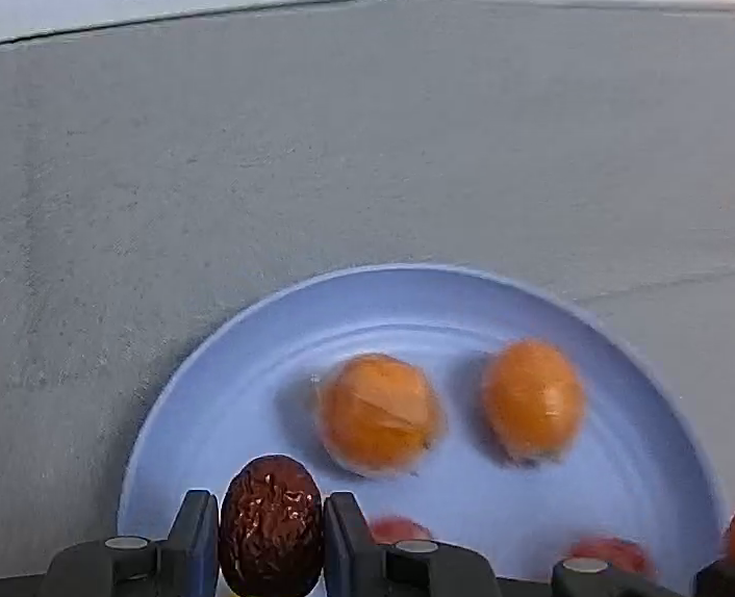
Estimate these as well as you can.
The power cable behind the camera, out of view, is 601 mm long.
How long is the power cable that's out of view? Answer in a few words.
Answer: 601 mm long
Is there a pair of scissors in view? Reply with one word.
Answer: No
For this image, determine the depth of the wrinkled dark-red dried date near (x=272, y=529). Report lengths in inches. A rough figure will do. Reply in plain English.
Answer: Along the camera's viewing axis, the wrinkled dark-red dried date near (x=272, y=529) is 5 inches out.
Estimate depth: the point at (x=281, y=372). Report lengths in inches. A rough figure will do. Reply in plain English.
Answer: The point at (x=281, y=372) lies at roughly 10 inches from the camera.
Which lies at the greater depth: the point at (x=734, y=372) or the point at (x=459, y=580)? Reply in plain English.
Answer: When the point at (x=734, y=372) and the point at (x=459, y=580) are compared by camera distance, the farther is the point at (x=734, y=372).
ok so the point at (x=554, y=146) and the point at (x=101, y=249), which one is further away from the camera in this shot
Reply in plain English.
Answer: In terms of distance to the camera, between the point at (x=554, y=146) and the point at (x=101, y=249) the larger belongs to the point at (x=554, y=146).
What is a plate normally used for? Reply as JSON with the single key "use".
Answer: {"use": "holding or serving food"}
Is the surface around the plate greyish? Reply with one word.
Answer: Yes
